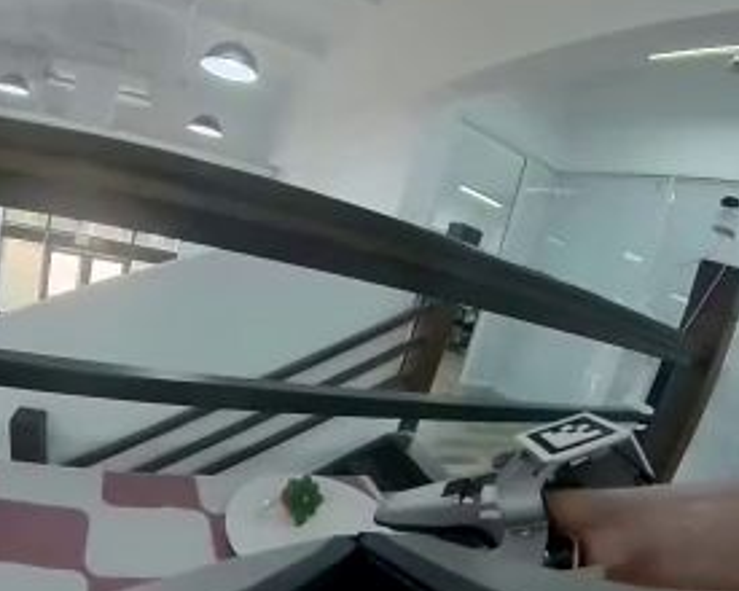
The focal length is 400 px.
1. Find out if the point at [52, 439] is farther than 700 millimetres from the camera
Yes
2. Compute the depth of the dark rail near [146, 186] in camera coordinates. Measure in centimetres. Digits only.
35.1
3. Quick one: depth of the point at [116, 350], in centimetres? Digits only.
169.9
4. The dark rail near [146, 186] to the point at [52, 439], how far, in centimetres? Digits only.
206.0
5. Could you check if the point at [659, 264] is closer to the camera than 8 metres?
Yes
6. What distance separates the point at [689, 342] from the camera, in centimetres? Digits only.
103.6
